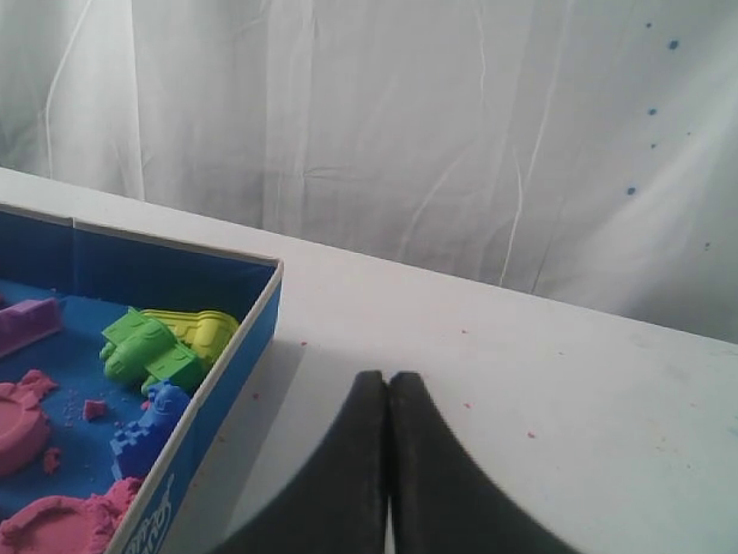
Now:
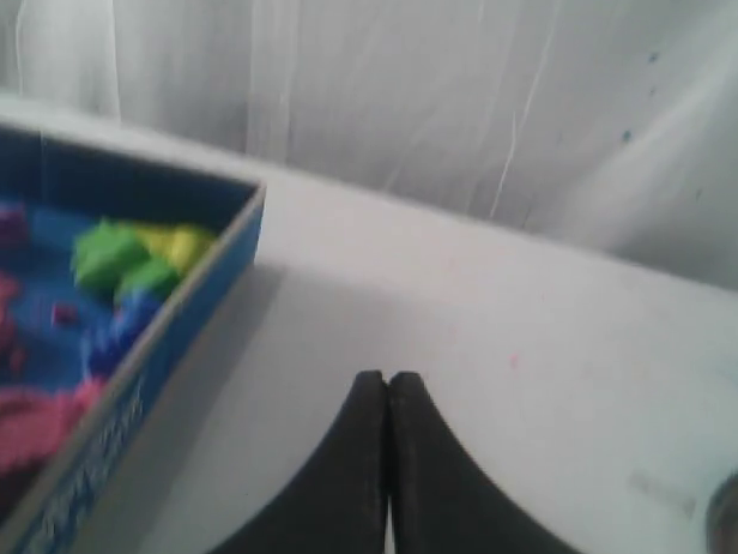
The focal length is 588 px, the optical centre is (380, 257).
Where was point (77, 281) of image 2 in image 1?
[106, 372]
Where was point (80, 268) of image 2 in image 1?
[109, 359]
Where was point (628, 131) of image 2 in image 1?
[632, 186]
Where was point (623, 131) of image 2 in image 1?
[628, 186]
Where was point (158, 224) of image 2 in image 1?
[182, 308]
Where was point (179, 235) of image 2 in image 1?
[202, 319]
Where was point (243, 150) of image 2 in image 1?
[260, 218]
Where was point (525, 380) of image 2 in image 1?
[542, 454]
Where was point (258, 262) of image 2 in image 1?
[277, 339]
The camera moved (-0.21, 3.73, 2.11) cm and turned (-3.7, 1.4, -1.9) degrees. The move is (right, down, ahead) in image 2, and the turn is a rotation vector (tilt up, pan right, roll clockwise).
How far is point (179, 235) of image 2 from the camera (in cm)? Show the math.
In image 1: (202, 319)
Lens distortion: small
Without the rotation = (202, 319) rotated by (3.7, -1.4, 1.9) degrees = (186, 275)
Parallax in y = 275 − 235 = 40 px
Pixels from centre = 275 − 257 = 18 px
Depth = (focal length × move down − pixels from centre × move ahead) ÷ parallax = (588 × 3.73 − 18 × 2.11) ÷ 40 = (2193.24 − 37.98) ÷ 40 = 2155.26 ÷ 40 = 53.9 cm
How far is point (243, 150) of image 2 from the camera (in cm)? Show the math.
In image 1: (260, 218)
Lens distortion: small
Without the rotation = (260, 218) rotated by (3.7, -1.4, 1.9) degrees = (246, 175)
Parallax in y = 175 − 150 = 25 px
Pixels from centre = 175 − 257 = -82 px
Depth = (focal length × move down − pixels from centre × move ahead) ÷ parallax = (588 × 3.73 − (-82) × 2.11) ÷ 25 = (2193.24 − (-173.02)) ÷ 25 = 2366.26 ÷ 25 = 94.7 cm
